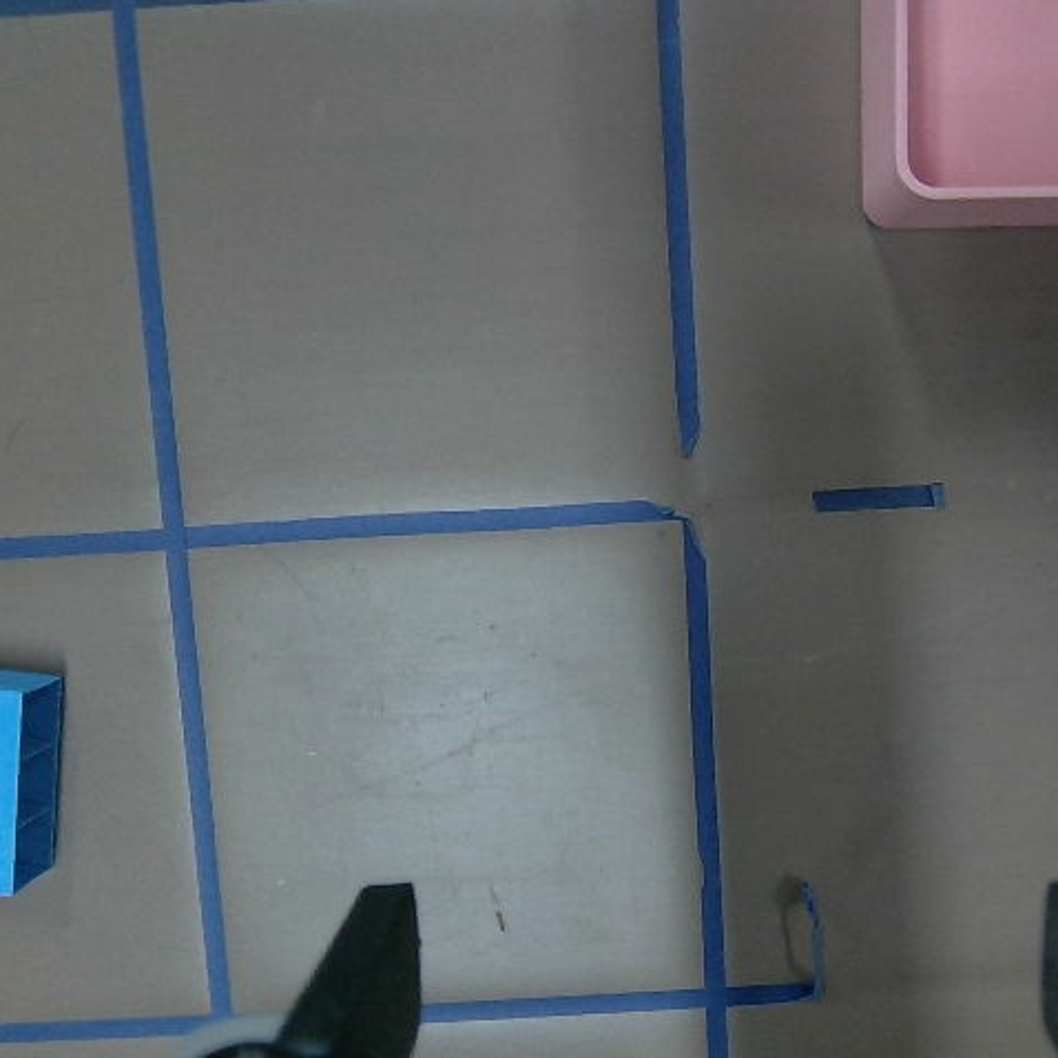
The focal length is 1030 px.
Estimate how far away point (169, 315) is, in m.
0.464
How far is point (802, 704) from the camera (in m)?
0.484
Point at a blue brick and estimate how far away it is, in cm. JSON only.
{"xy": [1, 782], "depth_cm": 45.3}
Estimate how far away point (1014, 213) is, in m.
0.401
